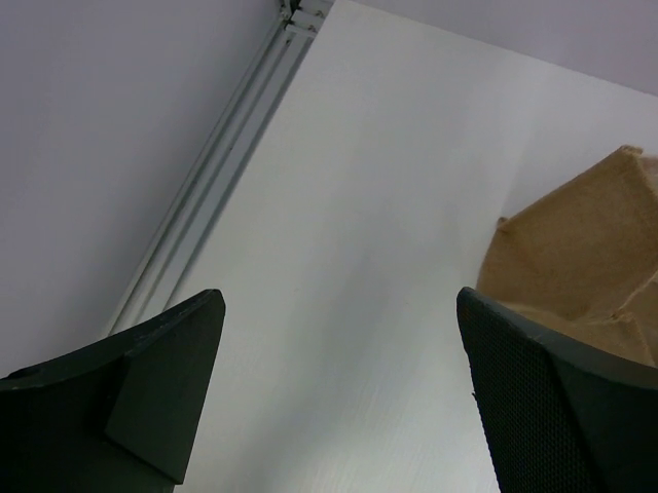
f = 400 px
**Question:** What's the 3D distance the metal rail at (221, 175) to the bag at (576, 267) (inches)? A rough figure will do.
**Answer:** Straight line: 18 in.

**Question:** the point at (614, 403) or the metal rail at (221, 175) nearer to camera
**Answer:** The point at (614, 403), it seems.

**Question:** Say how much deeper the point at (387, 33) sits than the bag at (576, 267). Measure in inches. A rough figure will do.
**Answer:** by 10 in

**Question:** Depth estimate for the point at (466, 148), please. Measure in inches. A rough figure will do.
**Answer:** It's about 21 in away.

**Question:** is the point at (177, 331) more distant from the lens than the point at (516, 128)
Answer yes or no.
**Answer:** no

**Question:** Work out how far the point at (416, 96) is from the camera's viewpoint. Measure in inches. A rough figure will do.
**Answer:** Estimated at 22 in.

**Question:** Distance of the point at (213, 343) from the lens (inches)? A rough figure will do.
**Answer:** 5 in or so.

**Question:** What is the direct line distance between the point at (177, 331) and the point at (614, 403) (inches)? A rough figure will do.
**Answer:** That's roughly 4 in.

